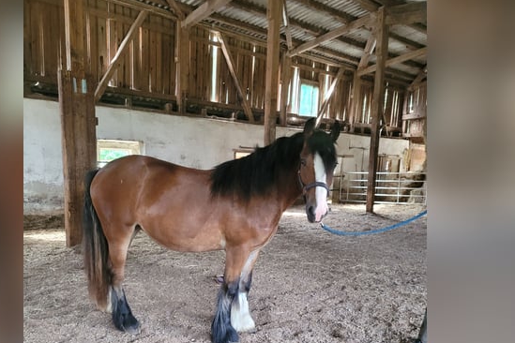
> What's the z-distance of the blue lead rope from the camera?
~3.13 m
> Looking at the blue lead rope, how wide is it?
~0.02 m
